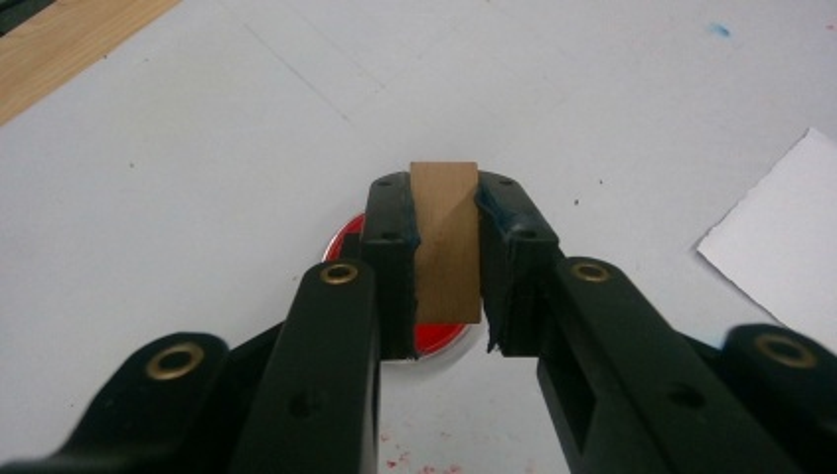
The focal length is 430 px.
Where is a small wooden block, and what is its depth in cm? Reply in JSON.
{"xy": [449, 241], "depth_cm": 10.4}
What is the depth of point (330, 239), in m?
0.227
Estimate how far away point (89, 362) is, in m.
0.215
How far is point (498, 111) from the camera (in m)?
0.245
